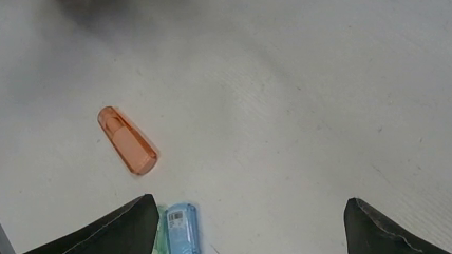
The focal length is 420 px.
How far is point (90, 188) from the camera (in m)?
0.39
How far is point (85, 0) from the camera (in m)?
0.47
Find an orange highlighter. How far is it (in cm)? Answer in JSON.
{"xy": [138, 155], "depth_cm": 36.6}
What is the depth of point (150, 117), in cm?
39.0
